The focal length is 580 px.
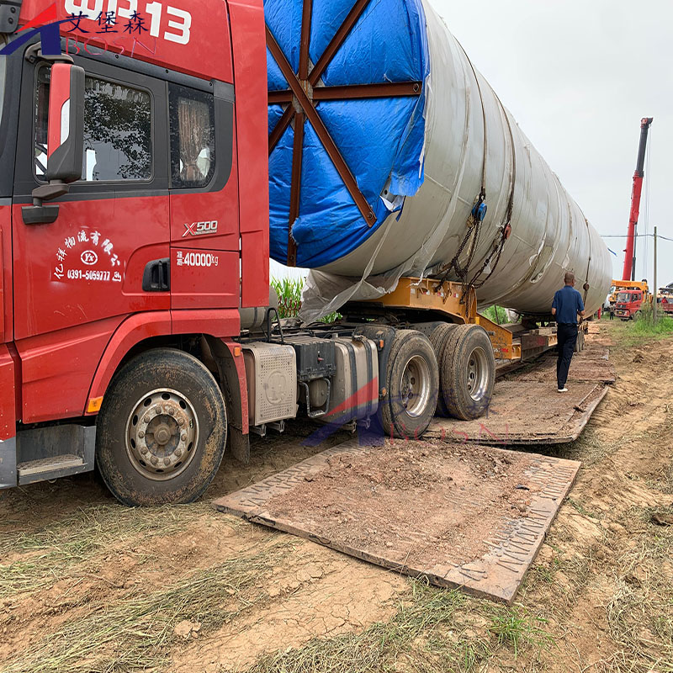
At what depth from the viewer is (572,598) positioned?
3111 mm

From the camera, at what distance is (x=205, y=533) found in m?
3.55

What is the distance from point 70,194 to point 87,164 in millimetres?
230

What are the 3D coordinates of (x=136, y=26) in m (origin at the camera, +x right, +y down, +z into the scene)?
(-1.27, -1.97, 3.65)

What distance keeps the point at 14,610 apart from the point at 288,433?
11.7ft

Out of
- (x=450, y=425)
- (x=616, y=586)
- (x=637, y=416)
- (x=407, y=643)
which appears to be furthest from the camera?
(x=637, y=416)

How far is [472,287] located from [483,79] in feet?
8.58

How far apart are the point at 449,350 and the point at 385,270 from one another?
1.29 meters

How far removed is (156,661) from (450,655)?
1247mm

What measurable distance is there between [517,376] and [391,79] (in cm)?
704

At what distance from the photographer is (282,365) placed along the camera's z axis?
471 cm

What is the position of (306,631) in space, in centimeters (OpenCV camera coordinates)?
(-14, 135, 264)

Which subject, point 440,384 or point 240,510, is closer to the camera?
point 240,510

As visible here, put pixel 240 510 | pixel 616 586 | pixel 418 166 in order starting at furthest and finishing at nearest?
1. pixel 418 166
2. pixel 240 510
3. pixel 616 586

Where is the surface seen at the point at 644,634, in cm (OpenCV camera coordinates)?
(152, 147, 283)

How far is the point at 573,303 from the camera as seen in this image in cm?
888

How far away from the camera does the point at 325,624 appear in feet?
8.86

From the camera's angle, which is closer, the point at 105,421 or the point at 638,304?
the point at 105,421

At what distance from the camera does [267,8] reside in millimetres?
5680

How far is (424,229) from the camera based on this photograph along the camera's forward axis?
241 inches

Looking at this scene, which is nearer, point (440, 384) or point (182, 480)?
point (182, 480)

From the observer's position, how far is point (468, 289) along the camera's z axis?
25.6 feet

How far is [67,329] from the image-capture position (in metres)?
3.44
